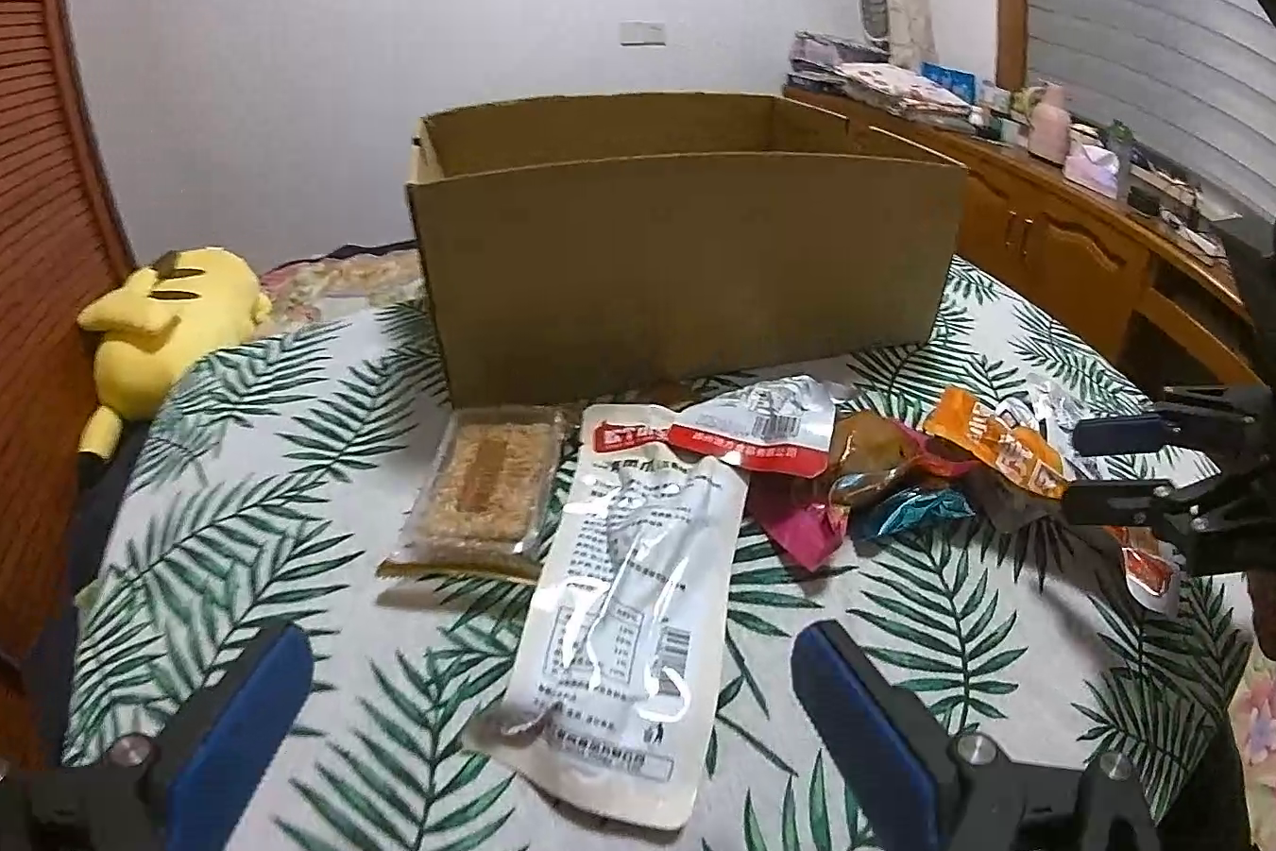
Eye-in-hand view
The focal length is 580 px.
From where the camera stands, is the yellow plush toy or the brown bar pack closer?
the brown bar pack
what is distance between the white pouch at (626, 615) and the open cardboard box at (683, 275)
165 mm
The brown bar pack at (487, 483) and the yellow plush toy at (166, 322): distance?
752 mm
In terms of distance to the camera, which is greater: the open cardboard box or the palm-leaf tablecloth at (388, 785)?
the open cardboard box
